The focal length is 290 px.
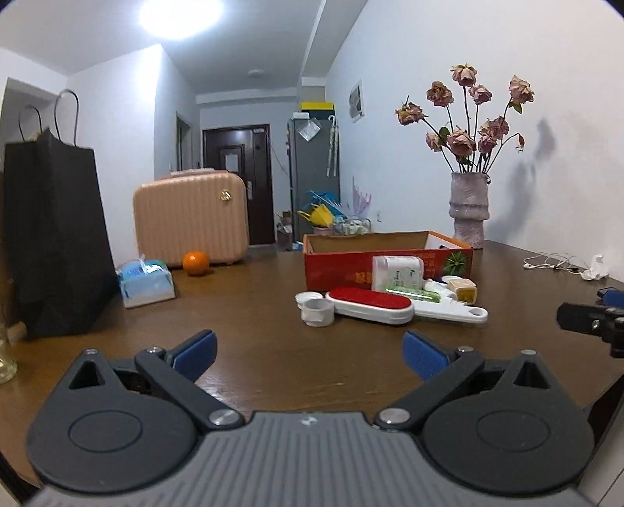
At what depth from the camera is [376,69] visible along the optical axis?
1.86 meters

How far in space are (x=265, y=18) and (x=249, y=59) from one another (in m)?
1.05

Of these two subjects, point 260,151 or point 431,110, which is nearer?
point 431,110

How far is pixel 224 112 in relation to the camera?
448.5 cm

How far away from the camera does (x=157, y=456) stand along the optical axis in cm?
4.0

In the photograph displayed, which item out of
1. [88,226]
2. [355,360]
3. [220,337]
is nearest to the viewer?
[355,360]

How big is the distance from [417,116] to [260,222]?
4.58m

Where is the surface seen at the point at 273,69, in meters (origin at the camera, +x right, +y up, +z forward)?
(-0.537, 2.714, 3.495)

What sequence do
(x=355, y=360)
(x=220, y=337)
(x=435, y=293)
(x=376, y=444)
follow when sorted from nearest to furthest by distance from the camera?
(x=376, y=444)
(x=355, y=360)
(x=220, y=337)
(x=435, y=293)

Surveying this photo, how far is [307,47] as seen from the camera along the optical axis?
2.86 m

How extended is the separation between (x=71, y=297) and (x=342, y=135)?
10.212 feet

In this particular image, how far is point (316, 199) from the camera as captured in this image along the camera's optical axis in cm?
313.6

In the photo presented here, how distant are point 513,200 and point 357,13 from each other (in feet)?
7.57

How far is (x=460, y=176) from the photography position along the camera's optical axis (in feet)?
2.59

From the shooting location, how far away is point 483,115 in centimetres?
90.4

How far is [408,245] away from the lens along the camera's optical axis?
28.85 inches

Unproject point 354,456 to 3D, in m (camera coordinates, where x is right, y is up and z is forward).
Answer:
(0.008, -0.037, 0.045)

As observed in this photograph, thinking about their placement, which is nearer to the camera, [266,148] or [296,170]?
[296,170]

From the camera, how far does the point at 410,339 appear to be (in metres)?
0.12

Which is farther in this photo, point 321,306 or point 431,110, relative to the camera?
point 431,110

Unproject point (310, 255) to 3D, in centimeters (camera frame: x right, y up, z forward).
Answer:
(-0.1, 0.7, 50.4)

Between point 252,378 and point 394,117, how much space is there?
1.92 meters

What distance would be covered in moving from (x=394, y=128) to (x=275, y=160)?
339.9cm
